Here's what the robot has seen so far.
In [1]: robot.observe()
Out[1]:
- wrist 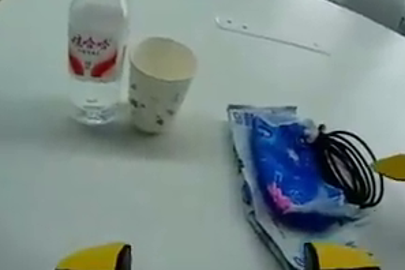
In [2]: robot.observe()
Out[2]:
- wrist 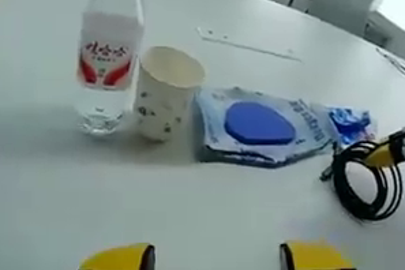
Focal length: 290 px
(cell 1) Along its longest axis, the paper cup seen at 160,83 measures 9.8 cm.
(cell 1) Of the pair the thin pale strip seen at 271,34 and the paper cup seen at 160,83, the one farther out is the thin pale strip.
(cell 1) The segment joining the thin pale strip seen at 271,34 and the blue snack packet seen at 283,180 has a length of 41.6 cm.
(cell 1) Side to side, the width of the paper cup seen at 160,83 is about 5.4 cm.
